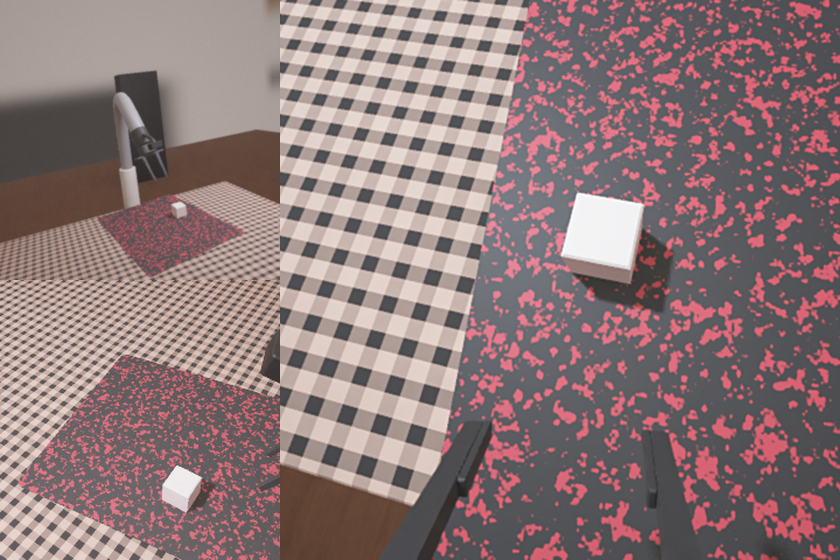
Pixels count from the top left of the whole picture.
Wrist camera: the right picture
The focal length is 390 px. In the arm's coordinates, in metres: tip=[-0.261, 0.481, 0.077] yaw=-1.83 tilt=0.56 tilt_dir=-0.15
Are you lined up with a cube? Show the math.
Cube: pixel (604, 238)
Going straight down, the gripper lands at: (597, 403)
Error right in the image: about 0.002 m
Error up in the image: about 0.085 m
Image right, in the arm's axes = (cos(yaw), sin(yaw)) = (cos(-1.83), sin(-1.83)) = (-0.256, -0.967)
Image up, in the arm's axes = (-sin(yaw), cos(yaw)) = (0.967, -0.256)
Move = error right * image right + error up * image up = 0.002 * (-0.256, -0.967) + 0.085 * (0.967, -0.256) = (0.082, -0.024) m
Target = tip + move = (-0.261, 0.481) + (0.082, -0.024) = (-0.179, 0.457) m
Distance to move = sqrt(0.082^2 + (-0.024)^2) = 0.085 m
Lined up (within 0.02 m)? 0.085 >= 0.02, so no
